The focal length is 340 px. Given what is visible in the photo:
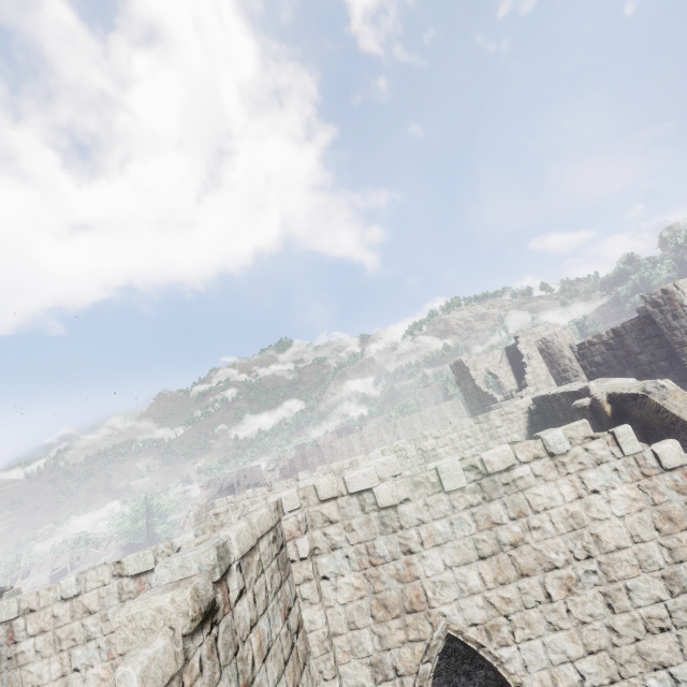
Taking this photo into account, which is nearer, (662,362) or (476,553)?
(476,553)

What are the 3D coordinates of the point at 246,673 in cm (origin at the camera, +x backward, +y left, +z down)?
(-396, 112, 381)

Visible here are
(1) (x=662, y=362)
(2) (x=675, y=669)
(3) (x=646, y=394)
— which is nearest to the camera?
(2) (x=675, y=669)

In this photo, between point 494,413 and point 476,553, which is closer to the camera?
point 476,553

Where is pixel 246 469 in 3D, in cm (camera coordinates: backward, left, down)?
(-6750, 1909, 2479)

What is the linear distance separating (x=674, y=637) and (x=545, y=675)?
2.09 m

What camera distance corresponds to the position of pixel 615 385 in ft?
33.7

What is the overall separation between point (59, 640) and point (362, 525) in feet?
20.5

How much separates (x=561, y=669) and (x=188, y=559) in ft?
20.0

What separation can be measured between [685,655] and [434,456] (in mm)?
10088

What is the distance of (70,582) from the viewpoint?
6730 millimetres

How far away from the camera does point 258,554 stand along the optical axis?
5.11 metres

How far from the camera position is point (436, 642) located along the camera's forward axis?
569cm

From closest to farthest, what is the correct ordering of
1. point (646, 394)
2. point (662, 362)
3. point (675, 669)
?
1. point (675, 669)
2. point (646, 394)
3. point (662, 362)

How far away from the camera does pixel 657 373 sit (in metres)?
14.0

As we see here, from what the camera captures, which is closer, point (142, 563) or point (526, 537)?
point (526, 537)

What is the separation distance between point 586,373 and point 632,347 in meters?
2.28

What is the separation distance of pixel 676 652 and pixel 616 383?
273 inches

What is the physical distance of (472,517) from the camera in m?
6.14

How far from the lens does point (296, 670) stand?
5.09 metres

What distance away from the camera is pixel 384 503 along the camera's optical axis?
20.6 ft

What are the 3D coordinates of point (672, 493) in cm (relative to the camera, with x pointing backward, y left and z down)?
(-583, -559, 254)

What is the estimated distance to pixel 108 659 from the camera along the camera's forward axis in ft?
20.9
